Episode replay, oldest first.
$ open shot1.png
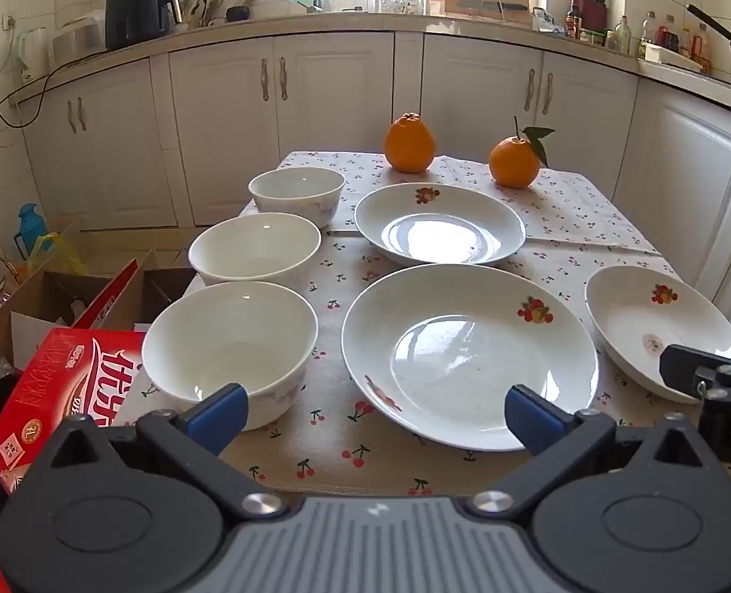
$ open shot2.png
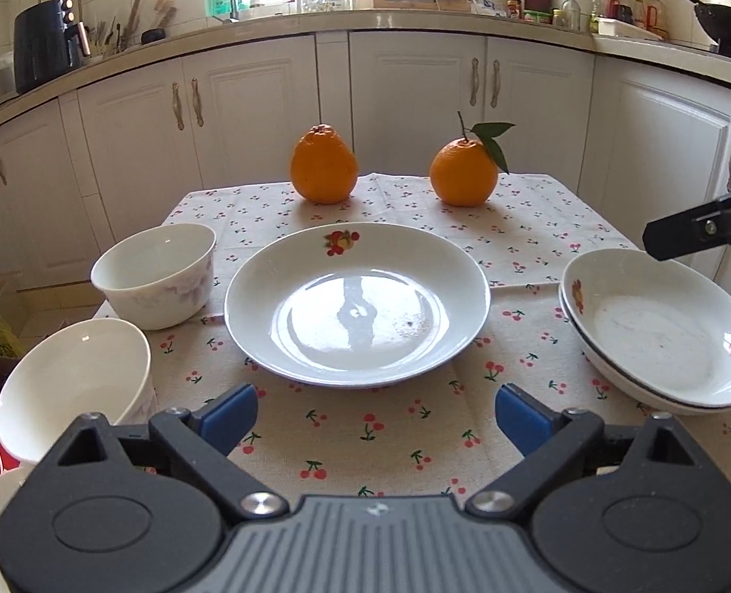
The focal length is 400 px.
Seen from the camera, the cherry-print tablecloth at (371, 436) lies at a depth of 0.209 meters.
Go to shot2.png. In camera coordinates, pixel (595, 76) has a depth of 0.937 meters.
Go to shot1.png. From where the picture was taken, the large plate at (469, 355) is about 0.286 meters away.
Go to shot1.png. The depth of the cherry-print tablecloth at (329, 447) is 0.228 meters.
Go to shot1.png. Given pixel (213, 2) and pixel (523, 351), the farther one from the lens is pixel (213, 2).
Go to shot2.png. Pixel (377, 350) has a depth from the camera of 0.262 meters.
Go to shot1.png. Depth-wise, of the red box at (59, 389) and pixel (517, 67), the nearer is the red box at (59, 389).
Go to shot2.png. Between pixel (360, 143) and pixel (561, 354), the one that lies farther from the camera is pixel (360, 143).
